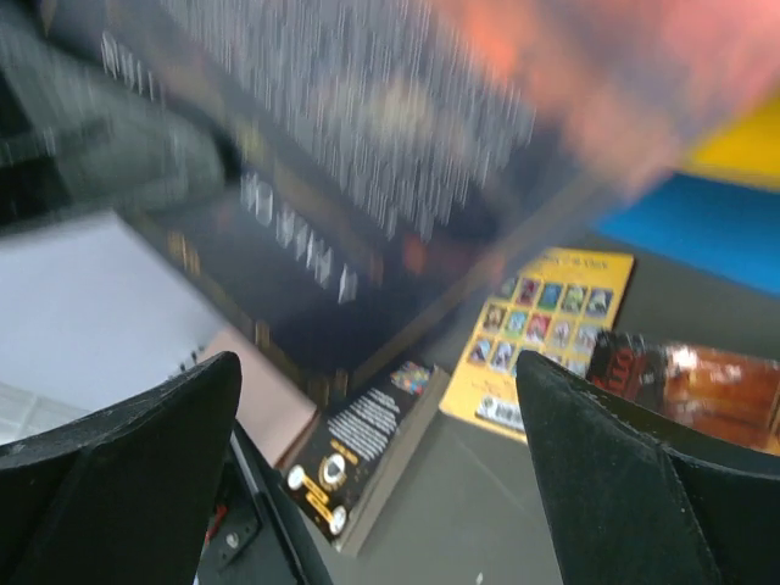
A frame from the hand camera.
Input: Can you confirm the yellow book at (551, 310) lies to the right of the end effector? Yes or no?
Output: Yes
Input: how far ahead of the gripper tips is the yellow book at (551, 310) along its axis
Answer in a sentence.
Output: The remaining forward travel before the fingers are even with the yellow book at (551, 310) is 20.9 cm.
